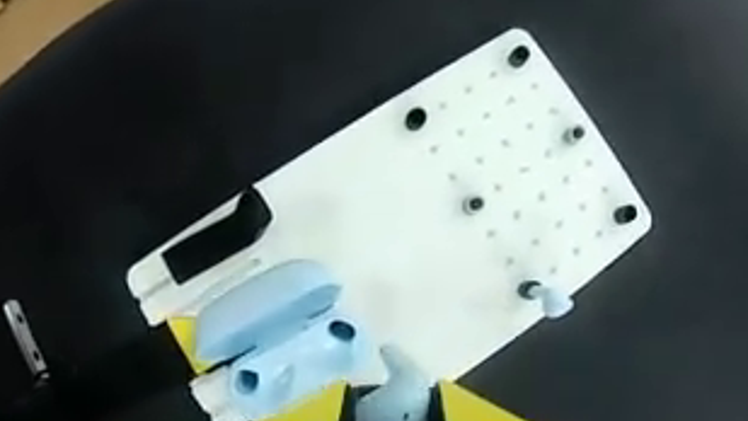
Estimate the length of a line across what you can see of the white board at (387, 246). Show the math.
Physical span ≈ 15.7 cm
Edges: (325, 143), (464, 372)
Span in pixels = sqrt((464 - 325)^2 + (372 - 143)^2) = 268 px
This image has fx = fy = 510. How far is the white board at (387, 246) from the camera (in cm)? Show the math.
Depth = focal length * physical span / span in pixels = 510 * 15.7 / 268 = 29.9 cm
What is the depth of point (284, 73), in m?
0.306
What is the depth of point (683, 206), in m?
0.319
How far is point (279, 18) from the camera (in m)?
0.312
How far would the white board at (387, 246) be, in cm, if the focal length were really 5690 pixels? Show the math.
Depth = focal length * physical span / span in pixels = 5690 * 15.7 / 268 = 333.3 cm
